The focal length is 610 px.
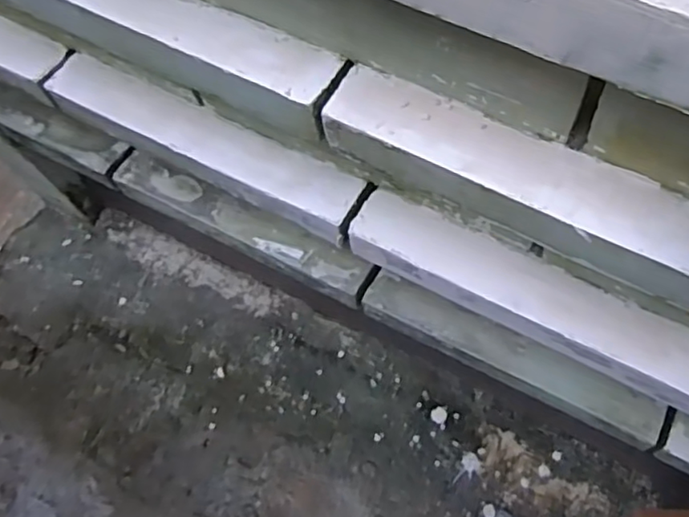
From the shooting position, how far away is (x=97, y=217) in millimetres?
1889

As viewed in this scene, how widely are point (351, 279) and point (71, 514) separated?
2.917 feet

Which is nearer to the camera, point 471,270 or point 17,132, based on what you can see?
point 471,270

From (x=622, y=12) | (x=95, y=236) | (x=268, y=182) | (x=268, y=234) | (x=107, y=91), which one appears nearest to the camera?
(x=622, y=12)

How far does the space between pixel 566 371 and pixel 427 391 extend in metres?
0.537

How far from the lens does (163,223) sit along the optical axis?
6.088 ft

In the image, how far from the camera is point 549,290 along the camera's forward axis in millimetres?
863

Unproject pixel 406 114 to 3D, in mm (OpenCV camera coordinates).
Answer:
(75, -165, 693)

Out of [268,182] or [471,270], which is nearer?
[471,270]

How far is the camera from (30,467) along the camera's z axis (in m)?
1.605

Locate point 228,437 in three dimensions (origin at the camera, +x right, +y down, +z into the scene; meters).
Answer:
(-0.268, 0.441, 1.599)

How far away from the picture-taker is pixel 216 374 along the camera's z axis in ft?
5.519

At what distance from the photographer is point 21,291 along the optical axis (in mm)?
1840

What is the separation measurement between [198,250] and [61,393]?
481 millimetres

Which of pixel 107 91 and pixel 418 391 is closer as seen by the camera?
pixel 107 91

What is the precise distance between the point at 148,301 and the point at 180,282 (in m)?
0.094

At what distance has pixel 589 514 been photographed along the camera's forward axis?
1396 mm

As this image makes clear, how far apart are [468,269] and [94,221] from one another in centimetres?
133.2

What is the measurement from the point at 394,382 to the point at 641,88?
4.133ft

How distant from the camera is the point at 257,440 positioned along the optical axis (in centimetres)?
159.3

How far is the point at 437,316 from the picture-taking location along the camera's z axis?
3.756 feet

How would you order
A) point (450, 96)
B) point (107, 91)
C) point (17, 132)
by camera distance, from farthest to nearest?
point (17, 132) > point (107, 91) > point (450, 96)

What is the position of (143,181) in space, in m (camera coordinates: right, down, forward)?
(-0.405, -0.163, 1.375)
